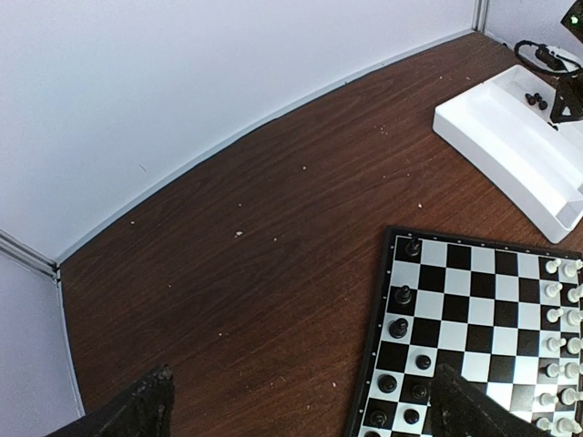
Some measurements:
Q: Quick check: fingertips to the black pawn at (397, 328), along the approach axis, how far?
A: About 17.2 cm
Q: Figure out whether the black pawn at (397, 328) lies left or right of the hand.
A: Right
Q: Side offset from my fingertips to the board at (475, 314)?
A: Right: 19.3 cm
Q: Please estimate how far the board lies ahead of the gripper tips along its pointing axis.
A: About 16.7 cm
